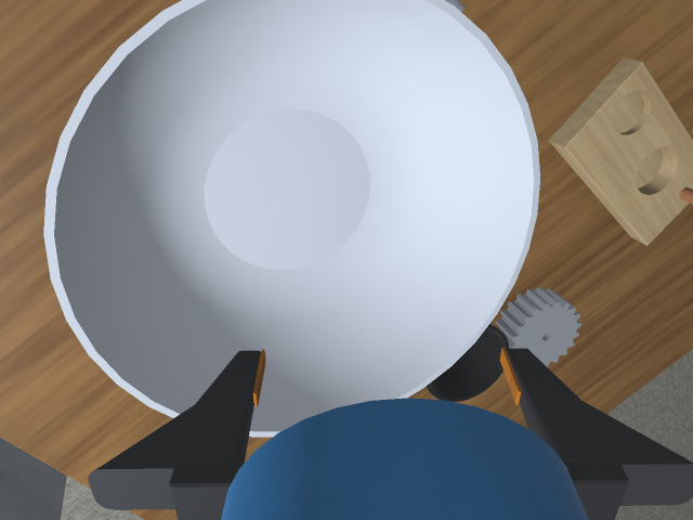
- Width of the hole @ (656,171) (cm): 3
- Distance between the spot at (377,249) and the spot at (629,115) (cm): 15
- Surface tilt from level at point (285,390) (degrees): 62
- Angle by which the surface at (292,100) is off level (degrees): 11
